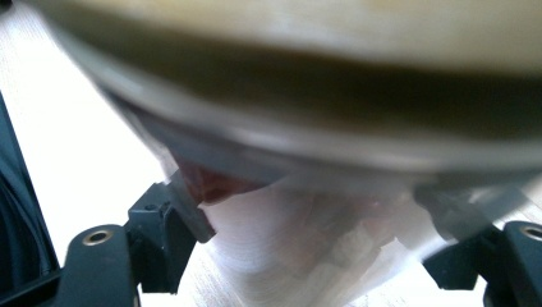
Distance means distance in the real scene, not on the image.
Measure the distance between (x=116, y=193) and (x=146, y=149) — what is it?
36 millimetres

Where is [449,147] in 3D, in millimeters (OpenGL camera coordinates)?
(123, 4, -190)

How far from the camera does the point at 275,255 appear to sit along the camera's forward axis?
0.148 m

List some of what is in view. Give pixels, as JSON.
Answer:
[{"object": "jar", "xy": [301, 211]}]

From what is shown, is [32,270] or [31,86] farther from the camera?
[31,86]

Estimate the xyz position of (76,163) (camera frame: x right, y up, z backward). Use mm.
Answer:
(-134, -7, -191)

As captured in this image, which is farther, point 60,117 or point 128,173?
point 60,117

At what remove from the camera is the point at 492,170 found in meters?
0.182

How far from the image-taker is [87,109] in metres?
0.219

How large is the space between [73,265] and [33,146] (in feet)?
0.651

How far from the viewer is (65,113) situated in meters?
0.217

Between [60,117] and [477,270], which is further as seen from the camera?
[60,117]

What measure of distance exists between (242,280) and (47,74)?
0.248 metres

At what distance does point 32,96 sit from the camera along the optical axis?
0.227 metres

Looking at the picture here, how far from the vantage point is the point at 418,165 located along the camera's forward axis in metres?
0.183

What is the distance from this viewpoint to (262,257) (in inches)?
5.78

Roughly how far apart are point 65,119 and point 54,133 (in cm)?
1.4

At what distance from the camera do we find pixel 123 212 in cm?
17.0
